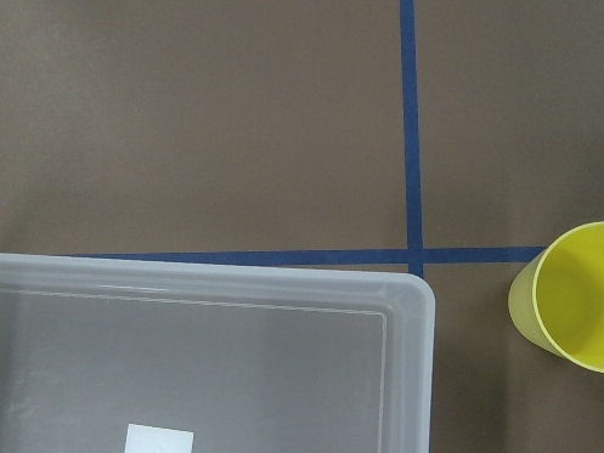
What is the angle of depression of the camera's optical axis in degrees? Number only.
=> 81
